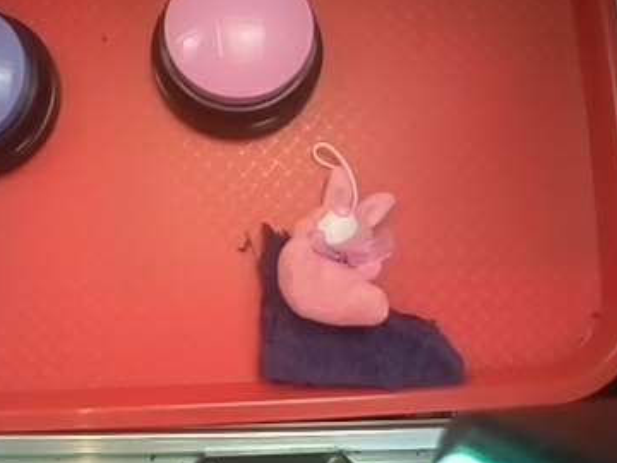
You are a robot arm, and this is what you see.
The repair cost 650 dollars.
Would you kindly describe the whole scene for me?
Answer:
A red tray with a textured surface holds a pink plush toy with a purple ribbon, resting on a dark blue cloth. Near the top are a pink domed button with a black base and part of a similar blue one. A metallic strip and some dark items are visible below the tray.
Estimate how far from the lens pixel 227,319 is.
Answer:
11.2 inches
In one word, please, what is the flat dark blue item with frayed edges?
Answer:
Cloth
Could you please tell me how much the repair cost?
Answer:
650 dollars
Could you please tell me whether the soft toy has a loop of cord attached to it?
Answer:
Yes, the soft toy has a pale loop of cord at its top.
